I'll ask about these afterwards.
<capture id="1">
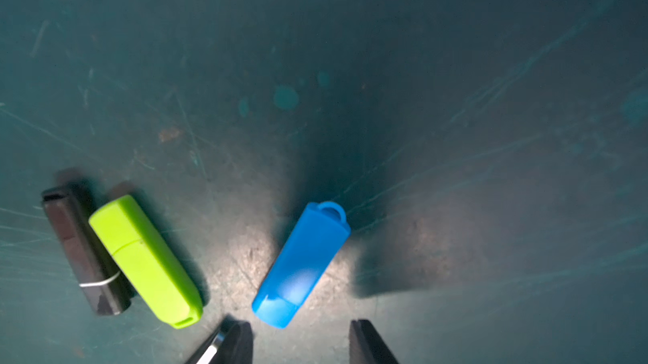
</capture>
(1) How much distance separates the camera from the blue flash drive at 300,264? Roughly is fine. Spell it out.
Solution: One hundred millimetres.
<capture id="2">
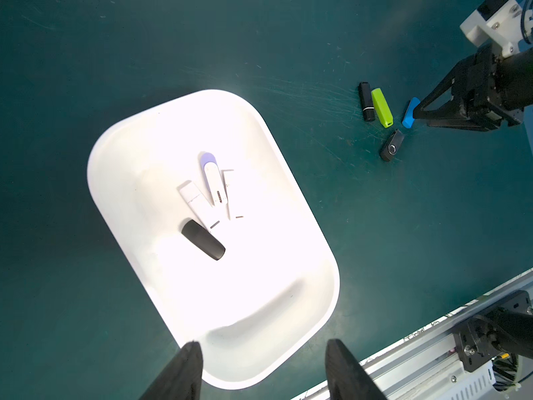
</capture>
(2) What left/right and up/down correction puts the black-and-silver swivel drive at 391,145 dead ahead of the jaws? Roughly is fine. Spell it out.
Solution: One hundred ninety-four millimetres to the right and thirteen millimetres up.
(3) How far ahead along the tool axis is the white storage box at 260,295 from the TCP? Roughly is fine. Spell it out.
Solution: One hundred thirty-five millimetres.
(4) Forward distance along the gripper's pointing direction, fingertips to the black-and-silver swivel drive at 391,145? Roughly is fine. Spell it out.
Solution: Two hundred eighty-seven millimetres.
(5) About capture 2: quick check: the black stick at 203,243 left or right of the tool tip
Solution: Left.
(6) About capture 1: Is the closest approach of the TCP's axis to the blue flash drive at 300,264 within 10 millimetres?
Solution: No.
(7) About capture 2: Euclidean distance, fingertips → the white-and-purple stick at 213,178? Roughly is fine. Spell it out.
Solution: One hundred ninety-seven millimetres.
